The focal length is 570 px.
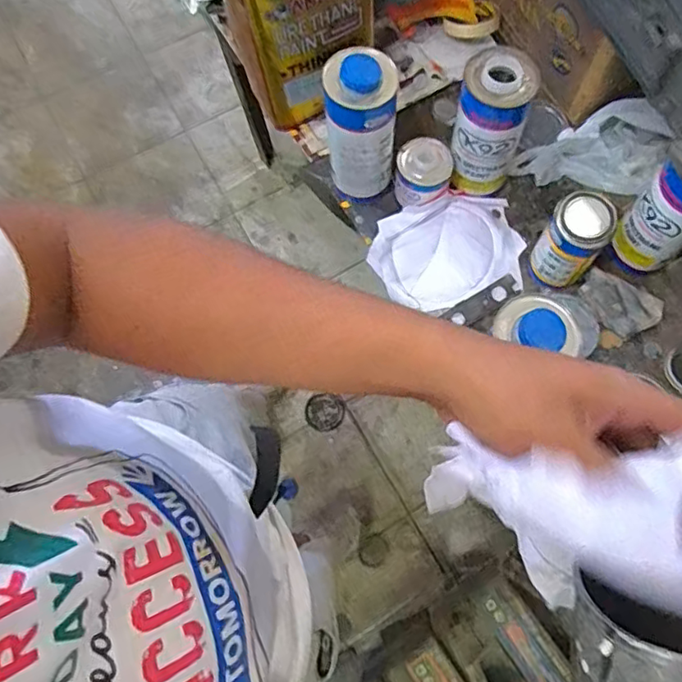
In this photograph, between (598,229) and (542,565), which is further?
(598,229)

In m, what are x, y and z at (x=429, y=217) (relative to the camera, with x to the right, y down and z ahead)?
(0.123, -0.171, 0.767)

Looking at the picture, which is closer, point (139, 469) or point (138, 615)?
point (138, 615)

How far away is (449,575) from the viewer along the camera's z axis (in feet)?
4.413

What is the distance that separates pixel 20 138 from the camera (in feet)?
6.073

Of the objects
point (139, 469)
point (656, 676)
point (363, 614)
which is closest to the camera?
point (656, 676)

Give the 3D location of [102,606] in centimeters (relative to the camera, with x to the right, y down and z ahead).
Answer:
(-10.5, 11.9, 27.7)

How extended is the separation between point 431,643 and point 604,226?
2.802 ft

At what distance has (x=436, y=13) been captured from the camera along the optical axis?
85.8 cm

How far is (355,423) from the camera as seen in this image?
1441 millimetres

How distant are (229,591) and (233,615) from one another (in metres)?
0.013

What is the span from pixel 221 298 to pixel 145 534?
0.129 meters

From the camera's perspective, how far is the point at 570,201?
630mm

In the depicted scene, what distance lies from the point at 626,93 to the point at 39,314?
75.7 cm

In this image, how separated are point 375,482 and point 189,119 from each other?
126.5cm

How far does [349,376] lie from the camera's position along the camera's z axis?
297 mm

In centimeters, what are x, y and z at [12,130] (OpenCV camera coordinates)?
(-98.6, -64.5, 182.1)

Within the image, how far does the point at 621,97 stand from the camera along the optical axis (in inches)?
28.84

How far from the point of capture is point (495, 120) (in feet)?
2.056

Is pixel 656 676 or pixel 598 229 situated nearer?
pixel 656 676

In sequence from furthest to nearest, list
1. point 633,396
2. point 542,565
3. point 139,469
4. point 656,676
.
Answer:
point 139,469, point 542,565, point 633,396, point 656,676

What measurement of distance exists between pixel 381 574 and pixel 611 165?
1007 mm

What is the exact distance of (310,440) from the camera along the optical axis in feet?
4.710
